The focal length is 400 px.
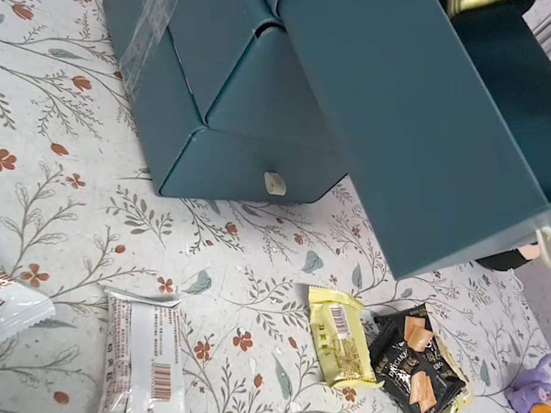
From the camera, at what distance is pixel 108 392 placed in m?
0.196

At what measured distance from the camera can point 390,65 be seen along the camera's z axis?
172mm

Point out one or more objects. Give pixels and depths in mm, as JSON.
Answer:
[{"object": "small purple plastic toy", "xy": [532, 388], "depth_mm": 449}]

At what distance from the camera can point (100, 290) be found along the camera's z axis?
234mm

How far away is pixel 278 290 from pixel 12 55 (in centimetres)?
26.3

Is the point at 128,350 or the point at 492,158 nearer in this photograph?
the point at 492,158

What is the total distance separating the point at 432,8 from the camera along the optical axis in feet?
0.528

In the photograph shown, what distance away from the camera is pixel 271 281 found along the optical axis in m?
0.335

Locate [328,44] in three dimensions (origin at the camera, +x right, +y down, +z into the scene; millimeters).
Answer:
(22, -67, 195)

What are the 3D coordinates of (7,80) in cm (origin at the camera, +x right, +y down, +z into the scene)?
(-19.1, -8.2, 28.1)

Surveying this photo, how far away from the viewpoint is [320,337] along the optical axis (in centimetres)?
32.5

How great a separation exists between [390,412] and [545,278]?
0.486 meters

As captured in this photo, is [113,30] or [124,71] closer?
[124,71]

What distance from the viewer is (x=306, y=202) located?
0.414 meters

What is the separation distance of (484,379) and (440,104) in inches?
16.17

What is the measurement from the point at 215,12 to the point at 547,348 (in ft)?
2.076

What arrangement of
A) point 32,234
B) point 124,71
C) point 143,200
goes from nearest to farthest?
1. point 32,234
2. point 143,200
3. point 124,71

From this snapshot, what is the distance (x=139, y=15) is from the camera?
31.9 cm
